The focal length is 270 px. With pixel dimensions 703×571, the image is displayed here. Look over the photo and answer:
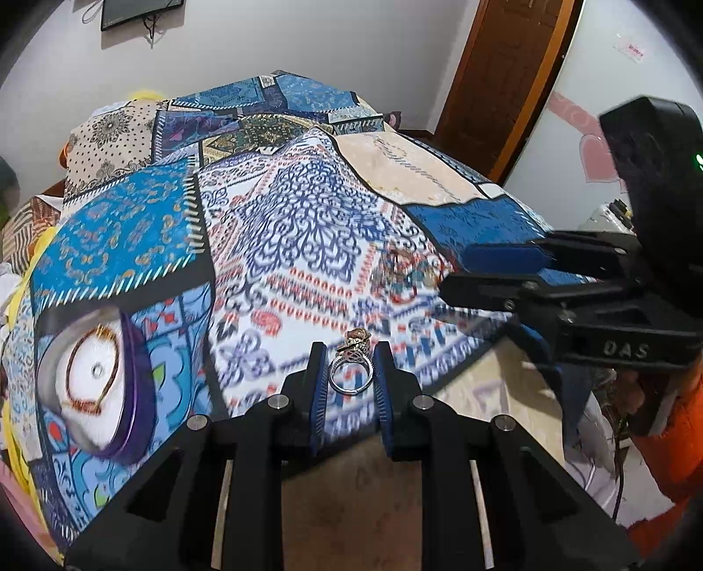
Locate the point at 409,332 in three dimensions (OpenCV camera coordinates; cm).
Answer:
(3.1, 2.7, 14.3)

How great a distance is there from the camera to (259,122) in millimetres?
404

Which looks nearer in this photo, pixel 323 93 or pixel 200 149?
pixel 200 149

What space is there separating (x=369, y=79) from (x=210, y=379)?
6.225ft

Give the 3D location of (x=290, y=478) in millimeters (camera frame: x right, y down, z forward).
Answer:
(-25, 77, 84)

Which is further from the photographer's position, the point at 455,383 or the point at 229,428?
the point at 455,383

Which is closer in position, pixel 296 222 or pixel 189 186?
pixel 296 222

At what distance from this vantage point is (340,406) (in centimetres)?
11.0

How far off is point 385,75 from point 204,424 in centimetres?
199.8

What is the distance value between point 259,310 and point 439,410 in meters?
0.106

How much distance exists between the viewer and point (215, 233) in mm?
219

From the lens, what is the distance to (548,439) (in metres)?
0.088

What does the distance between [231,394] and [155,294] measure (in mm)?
127

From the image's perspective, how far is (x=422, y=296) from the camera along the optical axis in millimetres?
163

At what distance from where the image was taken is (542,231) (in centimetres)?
28.5

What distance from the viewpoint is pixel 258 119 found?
1.338 ft

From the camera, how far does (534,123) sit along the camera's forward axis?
840 millimetres

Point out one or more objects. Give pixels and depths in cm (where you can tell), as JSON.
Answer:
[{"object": "patchwork bedspread", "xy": [286, 246], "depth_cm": 16.8}, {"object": "bangles", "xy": [404, 272]}, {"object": "orange sleeve", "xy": [672, 461]}, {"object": "round purple tin", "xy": [131, 395]}]
